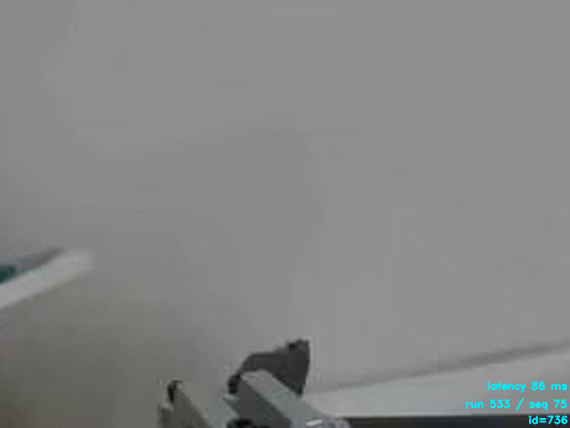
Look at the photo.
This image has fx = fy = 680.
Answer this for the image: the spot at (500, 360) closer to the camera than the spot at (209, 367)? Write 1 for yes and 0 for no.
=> 1
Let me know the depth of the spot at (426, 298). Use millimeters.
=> 701 mm
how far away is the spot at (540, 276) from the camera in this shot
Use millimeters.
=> 661 mm
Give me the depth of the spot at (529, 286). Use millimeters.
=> 666 mm
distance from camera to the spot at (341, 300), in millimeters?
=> 730 mm
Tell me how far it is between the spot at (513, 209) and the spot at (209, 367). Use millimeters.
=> 378 mm
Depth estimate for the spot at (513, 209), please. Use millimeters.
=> 658 mm
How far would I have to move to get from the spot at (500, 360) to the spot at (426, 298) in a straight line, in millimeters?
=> 99 mm
